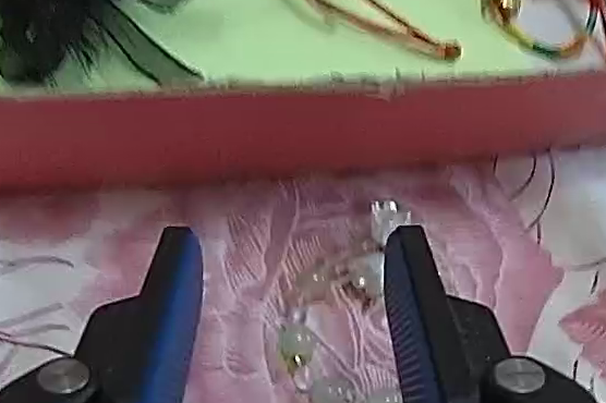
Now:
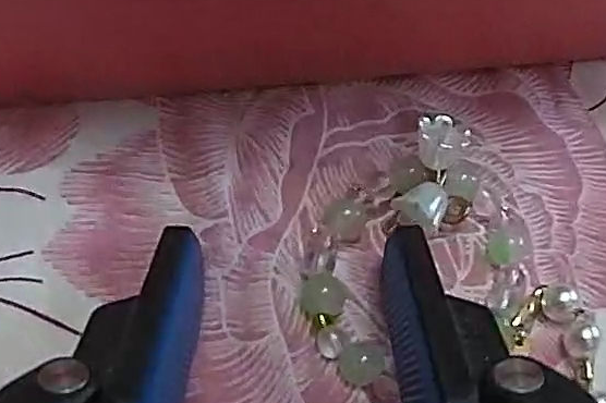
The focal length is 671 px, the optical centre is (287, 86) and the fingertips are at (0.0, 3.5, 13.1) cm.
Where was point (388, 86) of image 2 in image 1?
[346, 179]
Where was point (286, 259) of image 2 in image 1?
[270, 309]
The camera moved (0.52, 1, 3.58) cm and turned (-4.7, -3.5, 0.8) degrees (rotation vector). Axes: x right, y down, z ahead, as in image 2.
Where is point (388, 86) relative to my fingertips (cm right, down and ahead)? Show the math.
Same point in image 1: (346, 179)
Lens distortion: small
Without the rotation = (346, 179) rotated by (4.7, 3.5, -0.8) degrees = (388, 123)
Parallax in y = 123 − 86 = 37 px
Pixels from centre = 123 − 86 = 37 px
Depth = (focal length × move down − pixels from centre × move ahead) / parallax = (671 × 1 − 37 × 3.58) / 37 = (671 − 132.46) / 37 = 538.54 / 37 = 14.6 cm
Right of the camera = (x − centre x) × depth / focal length = (388 − 287) × 14.6 / 671 = 2.2 cm
Down from the camera = (y − centre y) × depth / focal length = (86 − 86) × 14.6 / 671 = 0.0 cm
From the fingertips = (right, down, depth) − fingertips = (2.2, 0.0, 14.6) − (0.0, 3.5, 13.1) = (2.2, -3.5, 1.5) cm
Is that point where the fingertips would close? no
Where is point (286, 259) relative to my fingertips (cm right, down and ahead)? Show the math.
Same point in image 1: (270, 309)
Lens distortion: too large to triangulate
Depth by eye ≈ 11.7 cm
Right of the camera = (x − centre x) × depth / focal length = (286 − 287) × 11.7 / 671 = 0.0 cm
Down from the camera = (y − centre y) × depth / focal length = (259 − 86) × 11.7 / 671 = 3.0 cm
From the fingertips = (right, down, depth) − fingertips = (0.0, 3.0, 11.7) − (0.0, 3.5, 13.1) = (0.0, -0.5, -1.4) cm
Is that point where the fingertips would close? yes
